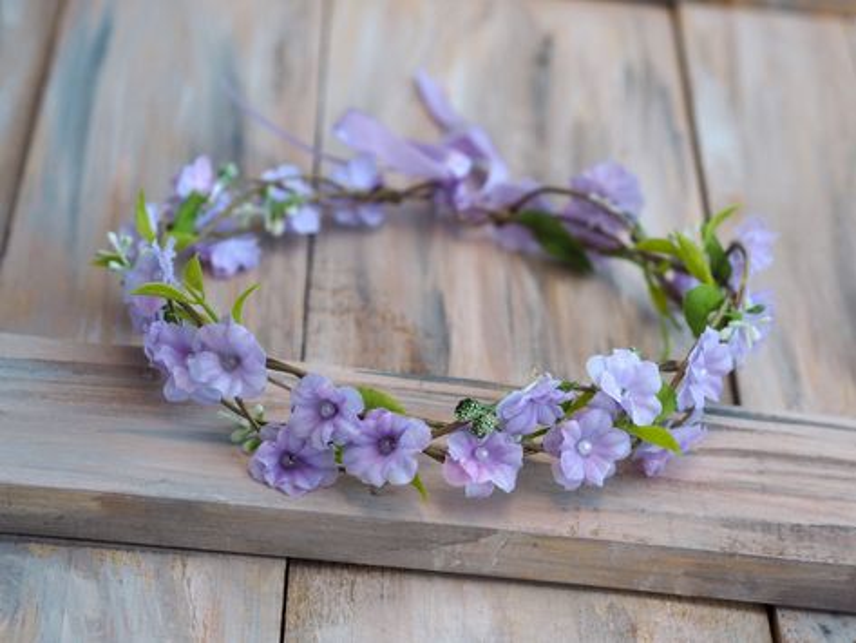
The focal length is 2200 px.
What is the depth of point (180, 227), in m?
0.699
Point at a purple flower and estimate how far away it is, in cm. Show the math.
Pixel: (386, 448)
Endpoints: (346, 470), (426, 426)
Span in pixels = sqrt((426 - 346)^2 + (470 - 426)^2) = 91 px
Real span: about 2.6 cm
Distance = focal length * real span / span in pixels = 2200 * 2.6 / 91 = 62.9 cm
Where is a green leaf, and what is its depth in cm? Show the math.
Pixel: (554, 239)
Endpoints: (520, 212), (590, 270)
Span in pixels = sqrt((590 - 520)^2 + (270 - 212)^2) = 91 px
Real span: about 3.1 cm
Distance = focal length * real span / span in pixels = 2200 * 3.1 / 91 = 74.9 cm
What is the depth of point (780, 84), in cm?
82.9
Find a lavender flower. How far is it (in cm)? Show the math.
Pixel: (145, 274)
Endpoints: (136, 328), (171, 238)
Span in pixels = sqrt((171 - 136)^2 + (328 - 238)^2) = 97 px
Real span: about 2.9 cm
Distance = focal length * real span / span in pixels = 2200 * 2.9 / 97 = 65.8 cm
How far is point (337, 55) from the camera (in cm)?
81.6
